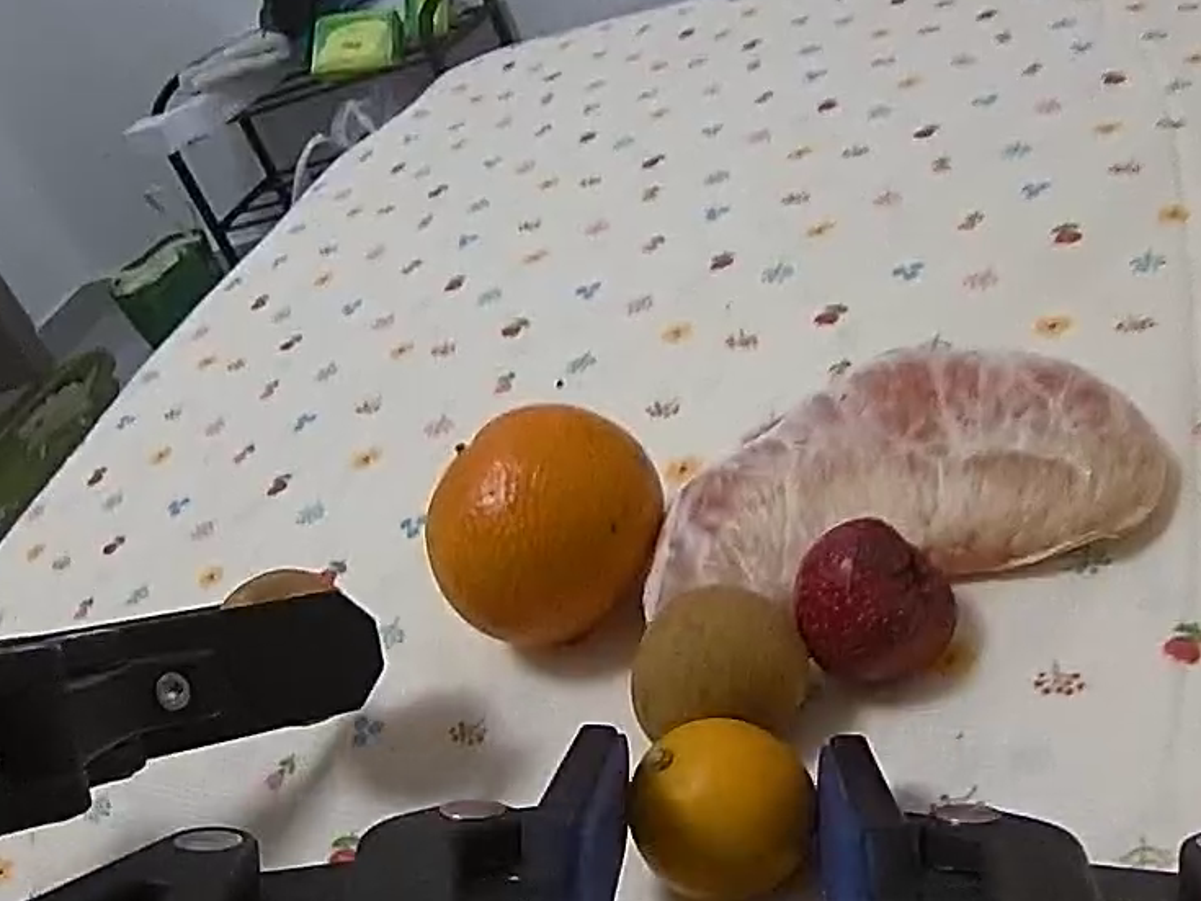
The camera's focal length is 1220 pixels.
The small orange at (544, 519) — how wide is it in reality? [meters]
around 0.043 meters

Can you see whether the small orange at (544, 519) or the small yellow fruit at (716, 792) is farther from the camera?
the small orange

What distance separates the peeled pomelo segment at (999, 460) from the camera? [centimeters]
around 19.9 centimeters

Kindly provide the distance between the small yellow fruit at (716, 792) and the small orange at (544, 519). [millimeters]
around 79 millimeters

